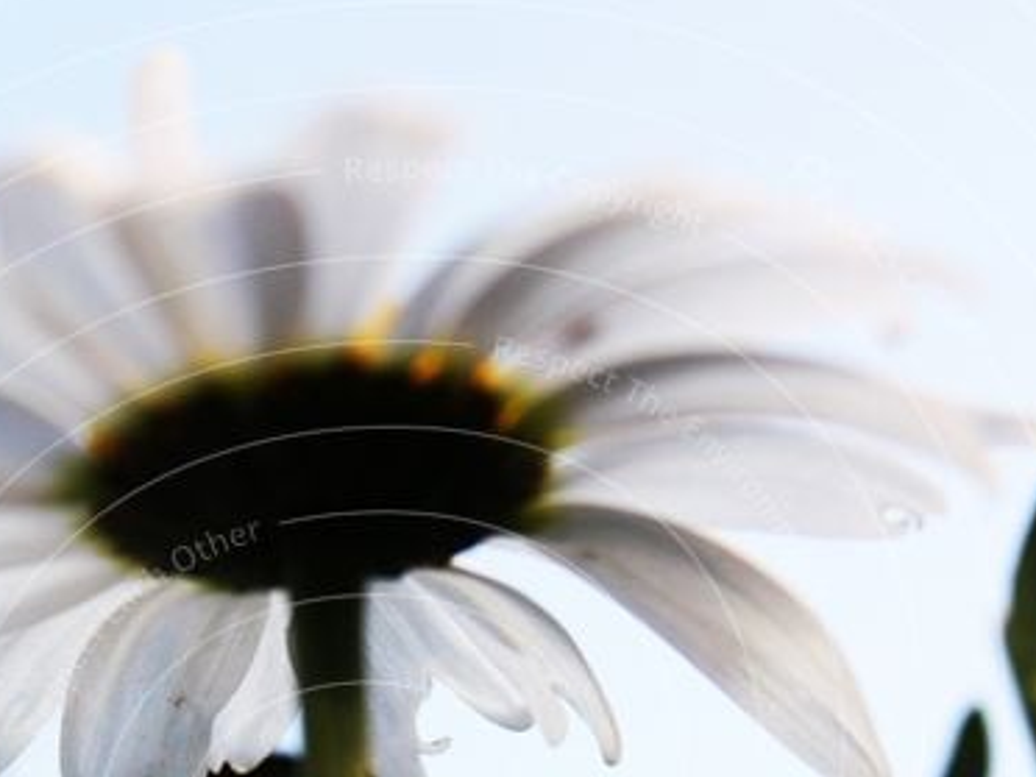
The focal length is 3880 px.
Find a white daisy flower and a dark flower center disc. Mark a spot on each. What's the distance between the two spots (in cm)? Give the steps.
White daisy flower: at (313, 446), depth ~ 20.5 cm
Dark flower center disc: at (313, 469), depth ~ 20.5 cm
Gap across the image ~ 0.1 cm
Depth gap = 20.5 - 20.5 = 0.0 cm
Distance = sqrt(gap across the image**2 + depth gap**2) = sqrt(0.1**2 + 0.0**2) = 0.1 cm
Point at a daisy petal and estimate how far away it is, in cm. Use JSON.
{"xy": [778, 399], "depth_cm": 21.0}
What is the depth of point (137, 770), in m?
0.219
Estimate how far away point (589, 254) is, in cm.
20.4
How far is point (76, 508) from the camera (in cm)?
21.3
